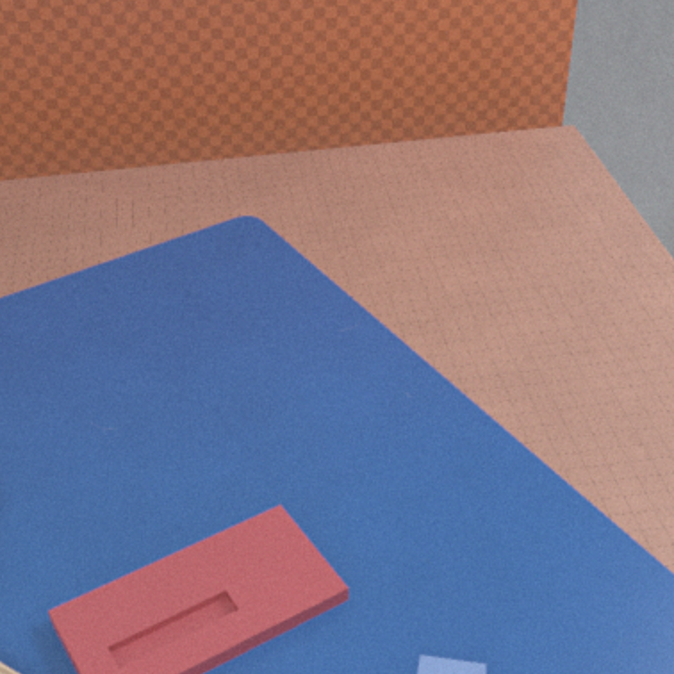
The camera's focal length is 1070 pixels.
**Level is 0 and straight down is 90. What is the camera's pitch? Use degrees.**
37

